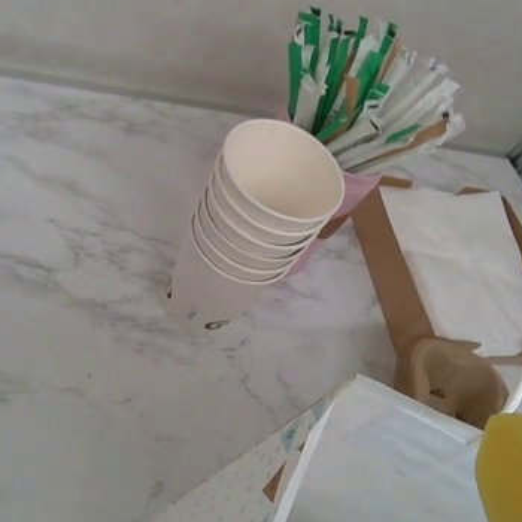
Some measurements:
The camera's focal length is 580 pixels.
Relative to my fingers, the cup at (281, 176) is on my right.
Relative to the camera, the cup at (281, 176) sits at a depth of 41.2 cm.
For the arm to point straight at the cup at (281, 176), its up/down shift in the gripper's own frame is 7.6 cm down.
